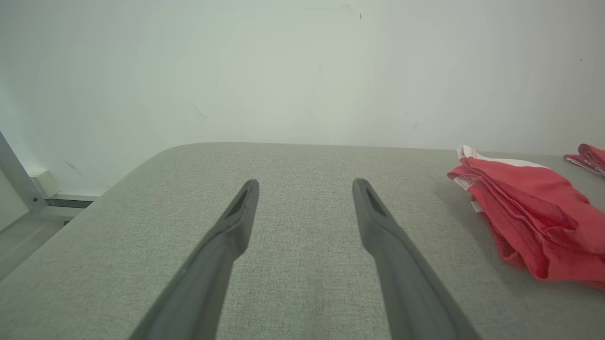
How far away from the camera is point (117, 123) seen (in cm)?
64.1

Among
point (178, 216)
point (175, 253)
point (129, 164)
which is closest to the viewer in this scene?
point (175, 253)

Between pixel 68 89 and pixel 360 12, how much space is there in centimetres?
79.6

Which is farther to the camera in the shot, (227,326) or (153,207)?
(153,207)

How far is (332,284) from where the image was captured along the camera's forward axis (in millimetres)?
208

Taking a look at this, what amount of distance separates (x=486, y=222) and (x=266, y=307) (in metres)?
0.266

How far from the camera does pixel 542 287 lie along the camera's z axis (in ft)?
0.667

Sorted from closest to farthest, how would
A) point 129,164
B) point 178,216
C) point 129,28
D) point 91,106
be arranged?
point 178,216
point 129,28
point 91,106
point 129,164

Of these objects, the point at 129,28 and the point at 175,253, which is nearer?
the point at 175,253

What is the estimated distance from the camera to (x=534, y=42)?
519 millimetres

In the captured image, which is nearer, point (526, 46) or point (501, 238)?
point (501, 238)

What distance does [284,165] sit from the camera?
1.251ft

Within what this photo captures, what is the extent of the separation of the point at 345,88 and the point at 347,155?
259 millimetres

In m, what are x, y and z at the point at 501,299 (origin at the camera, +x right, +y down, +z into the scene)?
(0.178, 0.108, 0.196)

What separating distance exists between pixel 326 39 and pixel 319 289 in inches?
21.56

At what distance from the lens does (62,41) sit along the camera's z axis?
1.746 feet

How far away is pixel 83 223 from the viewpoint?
280 mm

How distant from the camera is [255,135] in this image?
656 millimetres

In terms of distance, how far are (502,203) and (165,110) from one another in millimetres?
741

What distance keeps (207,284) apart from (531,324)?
10.41 inches

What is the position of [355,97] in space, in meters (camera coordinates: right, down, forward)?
(0.137, -0.218, 0.602)

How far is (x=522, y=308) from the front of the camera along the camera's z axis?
0.189 meters

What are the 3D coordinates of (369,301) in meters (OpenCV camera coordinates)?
(0.057, 0.106, 0.195)
